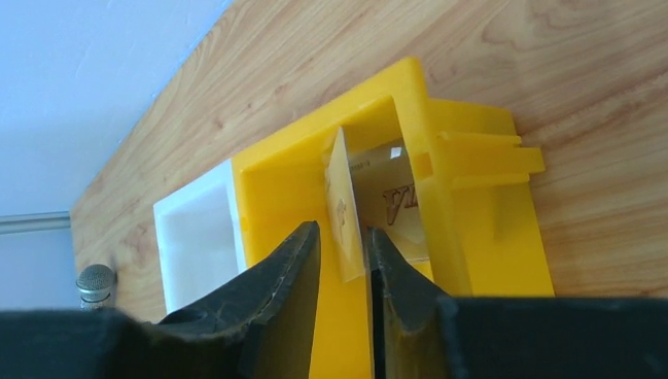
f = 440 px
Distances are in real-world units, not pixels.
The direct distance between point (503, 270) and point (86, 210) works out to 84 cm.
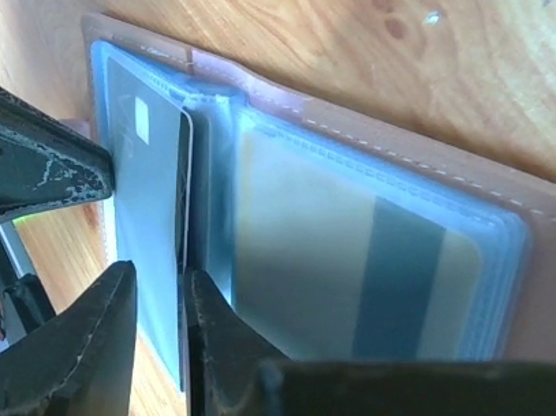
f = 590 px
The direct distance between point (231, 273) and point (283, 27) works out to 6 cm.
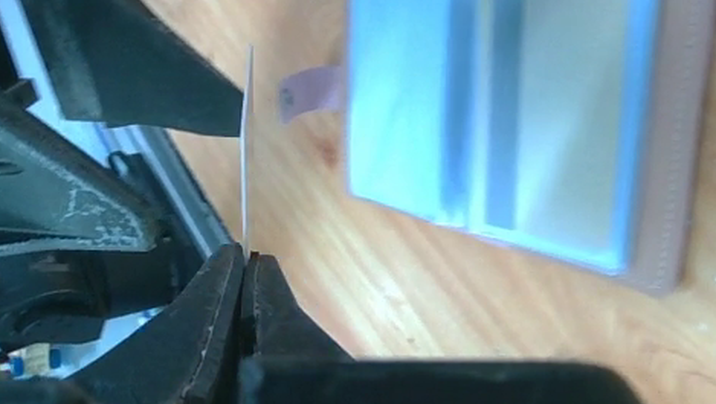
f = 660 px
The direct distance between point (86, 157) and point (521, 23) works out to 15 cm.
